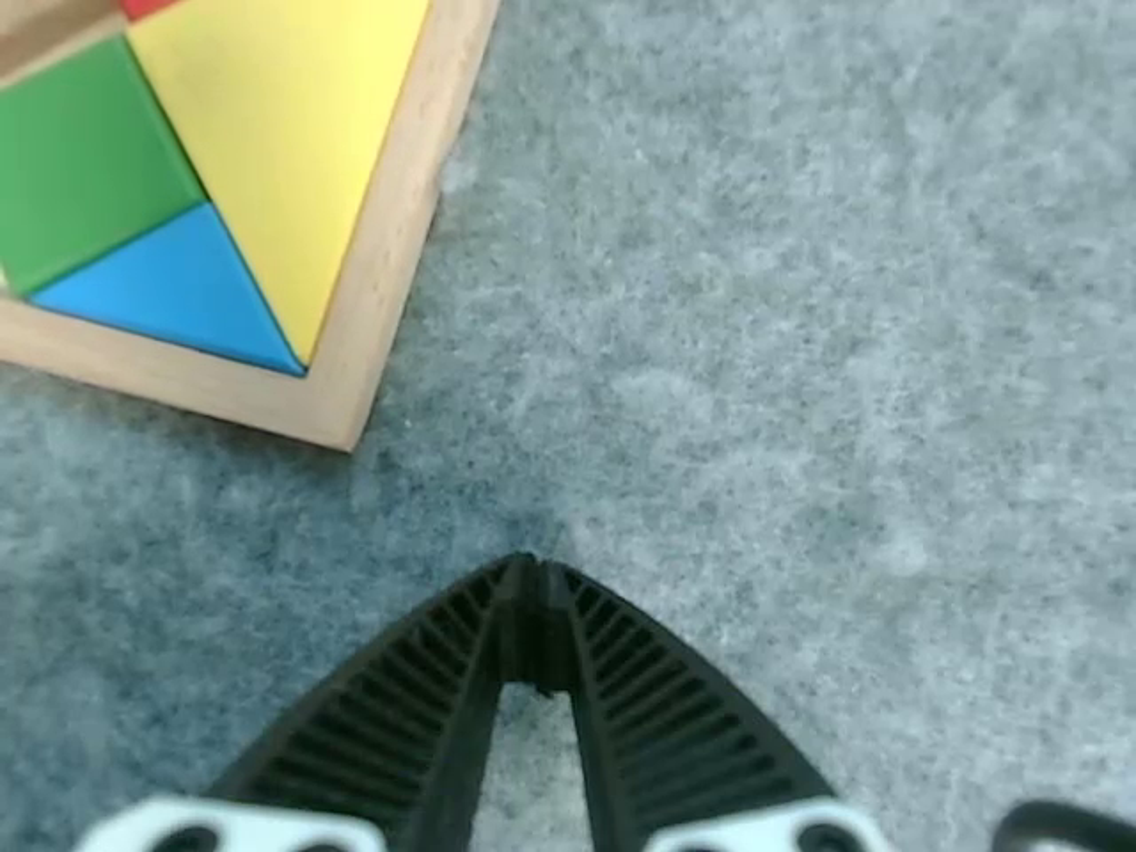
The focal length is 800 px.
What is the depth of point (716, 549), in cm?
13.2
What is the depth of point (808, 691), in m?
0.128
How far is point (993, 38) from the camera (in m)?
0.148
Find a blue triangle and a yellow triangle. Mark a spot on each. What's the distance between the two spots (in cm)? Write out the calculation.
Blue triangle: pixel (169, 293), depth: about 12.7 cm
Yellow triangle: pixel (286, 125), depth: about 13.2 cm
Offset across the image: about 3.3 cm
Depth offset = 13.2 - 12.7 = 0.5 cm
Total distance = sqrt(offset across the image^2 + depth offset^2) = sqrt(3.3^2 + 0.5^2) = 3.3 cm
